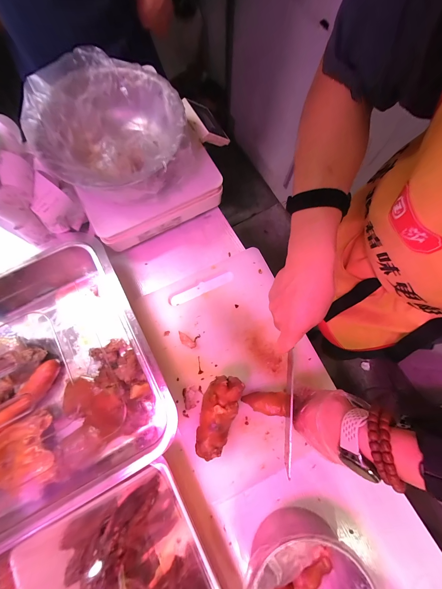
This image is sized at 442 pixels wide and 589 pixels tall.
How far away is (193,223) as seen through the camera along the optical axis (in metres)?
0.543

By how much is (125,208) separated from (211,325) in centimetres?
27.2

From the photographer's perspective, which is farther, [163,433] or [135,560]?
[135,560]

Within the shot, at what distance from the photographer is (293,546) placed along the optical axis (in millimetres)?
324

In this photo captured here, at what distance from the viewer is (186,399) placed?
43.7 cm

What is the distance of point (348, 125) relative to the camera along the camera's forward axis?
0.264m

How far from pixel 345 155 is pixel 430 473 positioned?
13.67 inches

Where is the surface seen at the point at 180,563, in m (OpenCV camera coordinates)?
(-0.065, 0.440, 0.383)

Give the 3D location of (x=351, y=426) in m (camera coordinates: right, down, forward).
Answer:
(0.155, 0.157, 0.279)

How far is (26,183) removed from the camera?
38.5cm

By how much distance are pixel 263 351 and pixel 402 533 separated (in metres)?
0.388

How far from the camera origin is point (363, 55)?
0.229 metres

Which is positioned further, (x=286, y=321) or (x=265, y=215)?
(x=265, y=215)

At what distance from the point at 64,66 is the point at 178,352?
0.521 metres

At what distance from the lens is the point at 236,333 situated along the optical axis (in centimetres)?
47.3

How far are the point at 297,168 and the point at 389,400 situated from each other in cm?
131.8

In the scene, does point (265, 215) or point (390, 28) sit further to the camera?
point (265, 215)

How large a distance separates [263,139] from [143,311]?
1.338 m

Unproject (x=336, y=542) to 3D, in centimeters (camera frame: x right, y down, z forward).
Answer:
(16.2, 34.7, 32.8)

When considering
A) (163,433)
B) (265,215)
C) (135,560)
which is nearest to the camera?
(163,433)

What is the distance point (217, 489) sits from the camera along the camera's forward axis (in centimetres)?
40.9

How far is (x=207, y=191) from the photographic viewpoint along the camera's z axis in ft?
1.506

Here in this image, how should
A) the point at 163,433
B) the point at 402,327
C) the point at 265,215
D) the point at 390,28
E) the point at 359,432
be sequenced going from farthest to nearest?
the point at 265,215, the point at 402,327, the point at 163,433, the point at 359,432, the point at 390,28
